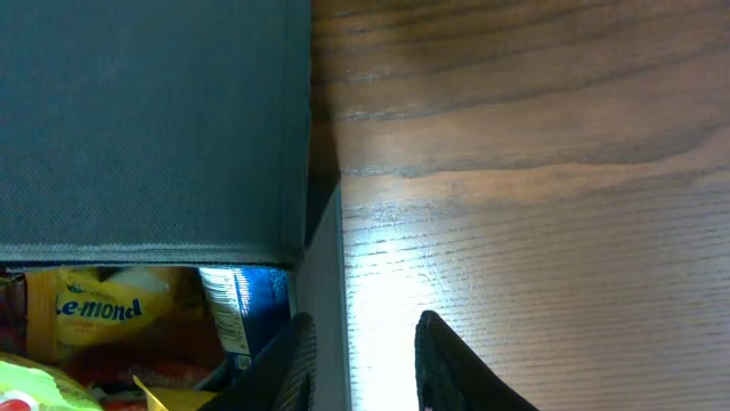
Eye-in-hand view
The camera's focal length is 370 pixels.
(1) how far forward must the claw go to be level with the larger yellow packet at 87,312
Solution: In the pointing direction, the distance still to close between the jaws and the larger yellow packet at 87,312 is 1.6 inches.
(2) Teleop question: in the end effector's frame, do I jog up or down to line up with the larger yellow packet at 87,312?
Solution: In the end effector's frame, the vertical direction toward the larger yellow packet at 87,312 is down.
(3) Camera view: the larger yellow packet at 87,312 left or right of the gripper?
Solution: From the hand's current position, the larger yellow packet at 87,312 is to the left.
